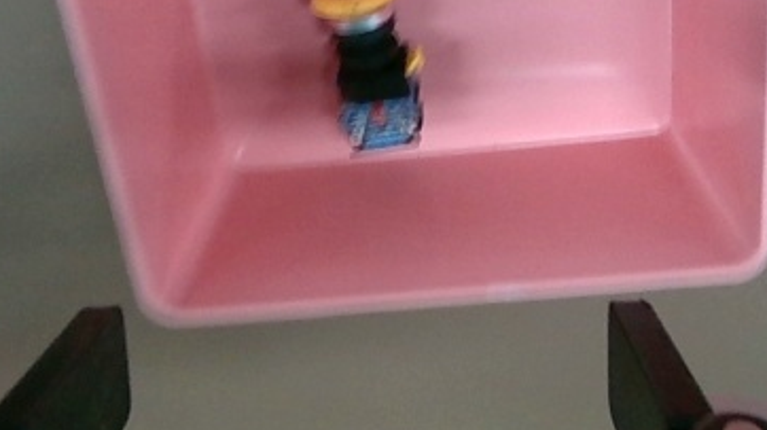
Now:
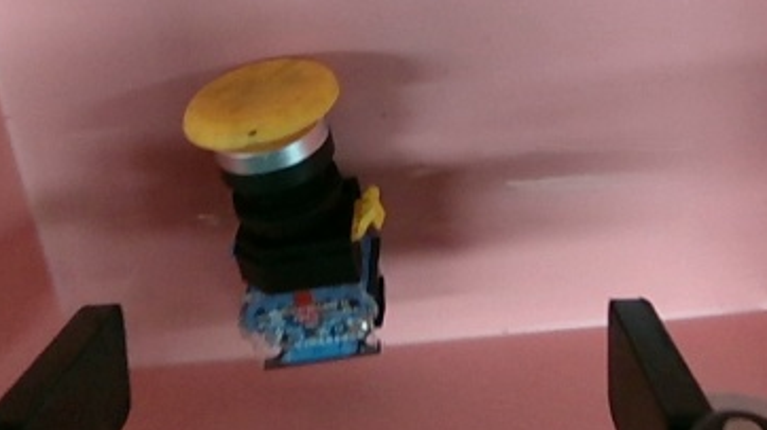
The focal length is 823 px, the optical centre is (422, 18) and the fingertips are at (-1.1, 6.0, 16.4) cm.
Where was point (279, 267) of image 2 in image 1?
[364, 86]
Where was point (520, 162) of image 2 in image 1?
[504, 38]
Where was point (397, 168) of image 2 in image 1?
[431, 37]
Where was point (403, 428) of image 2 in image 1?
[435, 188]
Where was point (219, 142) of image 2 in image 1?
[335, 11]
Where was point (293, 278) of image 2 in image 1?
[373, 93]
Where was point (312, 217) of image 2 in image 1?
[383, 60]
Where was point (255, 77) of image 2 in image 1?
out of view
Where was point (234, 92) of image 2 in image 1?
out of view
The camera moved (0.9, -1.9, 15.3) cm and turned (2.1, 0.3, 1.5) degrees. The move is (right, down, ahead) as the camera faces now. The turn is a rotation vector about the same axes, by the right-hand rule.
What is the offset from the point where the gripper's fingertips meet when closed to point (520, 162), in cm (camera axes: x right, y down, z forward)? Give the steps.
Same point in image 1: (504, 38)
Lens distortion: small
Corrected for the turn = (504, 38) rotated by (-2.1, -0.3, -1.5) degrees = (501, 66)
Parallax in y = 66 - 162 = -96 px
Pixels from centre = 66 - 18 = 48 px
Depth = (focal length * move down - pixels from centre * move ahead) / parallax = (823 * (-1.9) - 48 * 15.3) / (-96) = (-1563.7 - 734.4) / (-96) = -2298.1 / (-96) = 23.9 cm
Right of the camera = (x - centre x) * depth / focal length = (520 - 422) * 23.9 / 823 = 2.8 cm
Down from the camera = (y - centre y) * depth / focal length = (162 - 18) * 23.9 / 823 = 4.2 cm
Offset = (right, down, depth) - fingertips = (2.8, 4.2, 23.9) - (-1.1, 6.0, 16.4) = (3.9, -1.8, 7.5) cm
Is that point where the fingertips would close? no
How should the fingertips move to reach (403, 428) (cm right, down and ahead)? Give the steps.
Same point in image 1: (435, 188)
Lens distortion: small
Corrected for the turn = (435, 188) rotated by (-2.1, -0.3, -1.5) degrees = (436, 219)
Parallax in y = 219 - 428 = -209 px
Pixels from centre = 219 - 18 = 201 px
Depth = (focal length * move down - pixels from centre * move ahead) / parallax = (823 * (-1.9) - 201 * 15.3) / (-209) = (-1563.7 - 3075.3) / (-209) = -4639 / (-209) = 22.2 cm
Right of the camera = (x - centre x) * depth / focal length = (403 - 422) * 22.2 / 823 = -0.5 cm
Down from the camera = (y - centre y) * depth / focal length = (428 - 18) * 22.2 / 823 = 11.1 cm
Offset = (right, down, depth) - fingertips = (-0.5, 11.1, 22.2) - (-1.1, 6.0, 16.4) = (0.6, 5.1, 5.8) cm
Is that point where the fingertips would close? no
